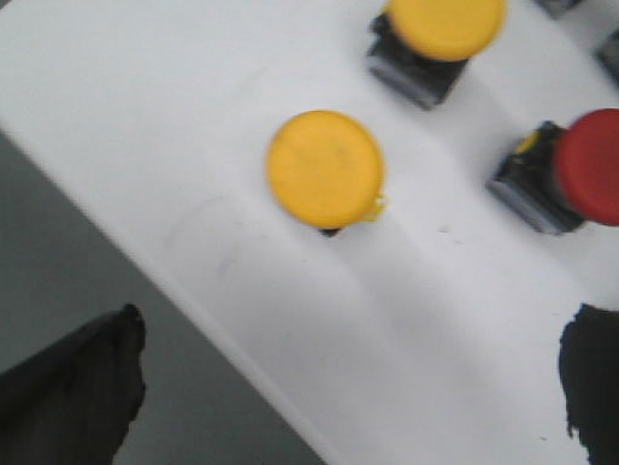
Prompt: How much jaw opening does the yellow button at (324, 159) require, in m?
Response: 0.036

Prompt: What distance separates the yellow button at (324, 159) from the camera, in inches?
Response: 7.3

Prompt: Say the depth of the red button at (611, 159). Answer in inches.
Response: 7.5

